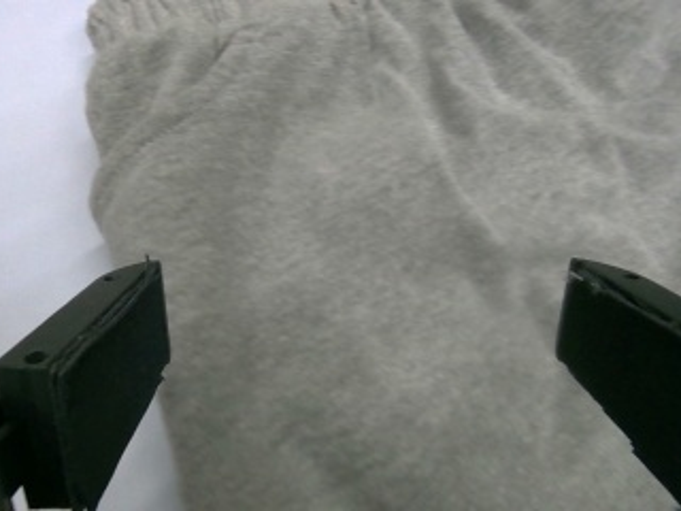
[INFO] pixel x=641, y=56-pixel x=556, y=465 closer to camera: pixel x=556, y=465
[INFO] distance to pixel x=211, y=58 minus distance to pixel x=230, y=437 (mm): 32
